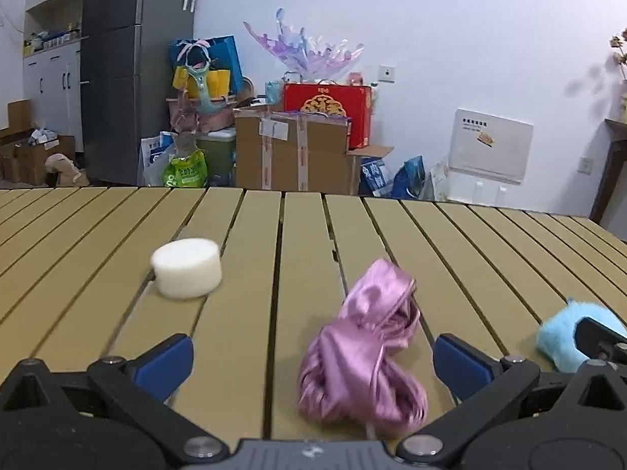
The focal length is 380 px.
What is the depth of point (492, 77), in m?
1.680
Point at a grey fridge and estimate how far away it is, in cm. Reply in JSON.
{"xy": [135, 54], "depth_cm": 167.7}
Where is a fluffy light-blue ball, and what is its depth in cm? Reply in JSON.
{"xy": [564, 337], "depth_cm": 23.5}
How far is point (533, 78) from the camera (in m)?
1.598
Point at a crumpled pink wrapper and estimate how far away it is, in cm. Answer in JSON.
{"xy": [362, 352], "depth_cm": 19.4}
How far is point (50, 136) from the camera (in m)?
2.307
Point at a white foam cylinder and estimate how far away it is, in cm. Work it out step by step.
Position in the image: (186, 267)
Opposite edges: (153, 273), (221, 264)
Size in the image = sqrt((221 - 153)^2 + (273 - 264)^2) = 69 px
Physical size: about 6.0 cm
Depth = focal length * physical size / size in the image = 380 * 6.0 / 69 = 33.0 cm
